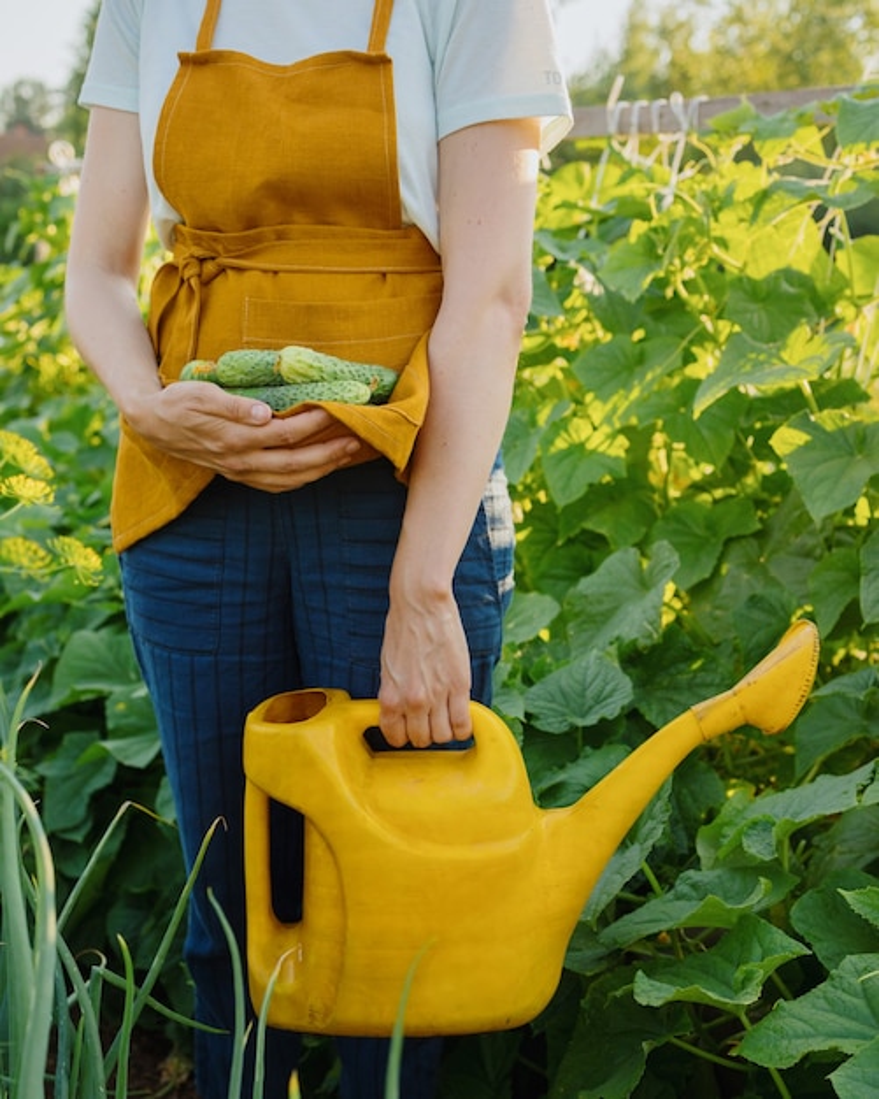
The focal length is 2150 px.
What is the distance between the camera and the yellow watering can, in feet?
5.8 feet.
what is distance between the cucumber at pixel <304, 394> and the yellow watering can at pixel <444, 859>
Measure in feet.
1.3 feet.
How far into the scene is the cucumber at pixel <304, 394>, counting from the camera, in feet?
5.8 feet.
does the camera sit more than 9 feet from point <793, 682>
No.
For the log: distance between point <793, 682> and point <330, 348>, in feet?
1.6 feet.
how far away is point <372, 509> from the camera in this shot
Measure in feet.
6.2 feet.
